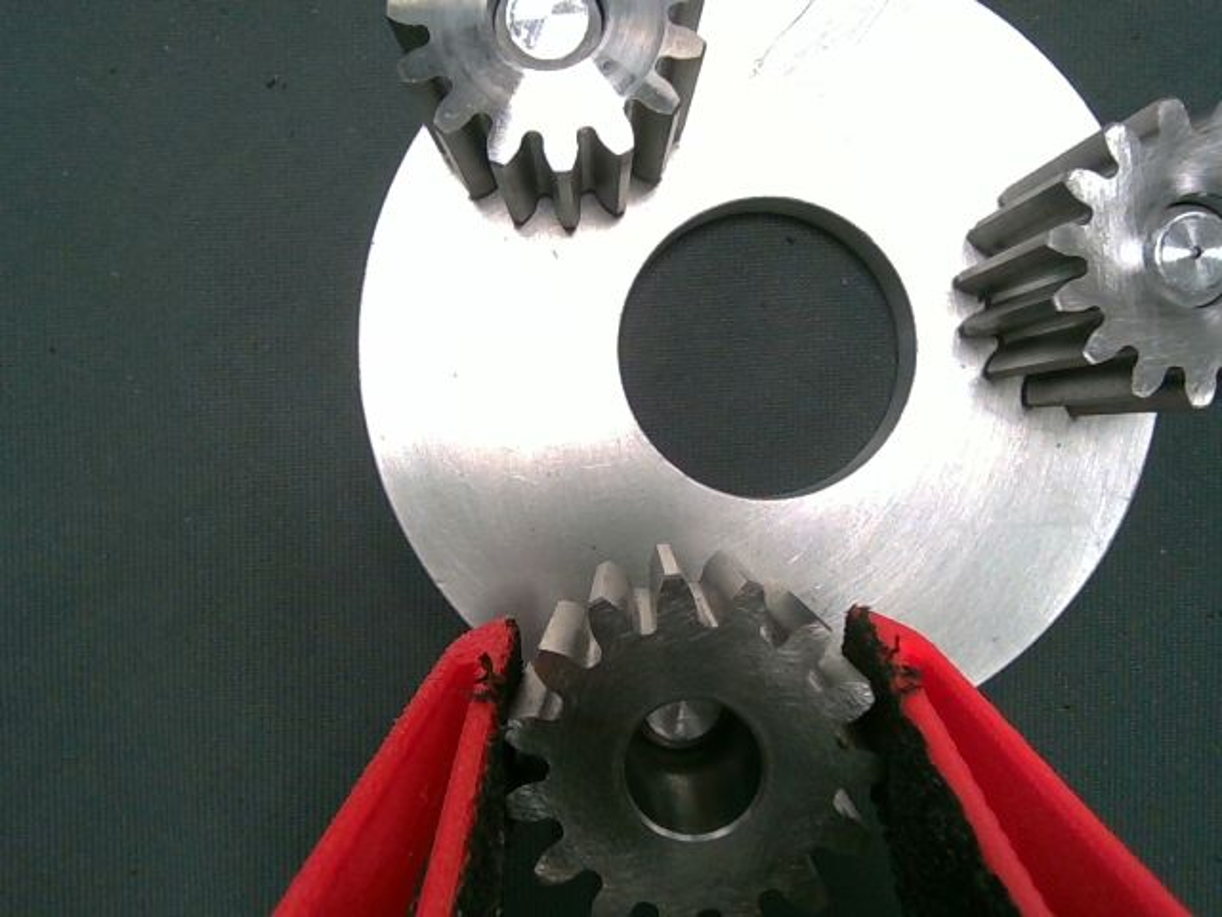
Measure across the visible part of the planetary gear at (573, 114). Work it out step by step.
Physical size ≈ 3.3 cm
Endpoints: (430, 114), (684, 114)
Size in the image = 684 - 430 = 254 px
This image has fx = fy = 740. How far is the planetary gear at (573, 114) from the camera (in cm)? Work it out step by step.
Depth = focal length · physical size / size in the image = 740 · 3.3 / 254 = 9.6 cm
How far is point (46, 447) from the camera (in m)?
0.127
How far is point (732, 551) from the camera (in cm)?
12.4
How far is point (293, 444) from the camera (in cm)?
12.8
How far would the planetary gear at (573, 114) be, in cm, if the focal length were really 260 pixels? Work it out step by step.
Depth = focal length · physical size / size in the image = 260 · 3.3 / 254 = 3.4 cm
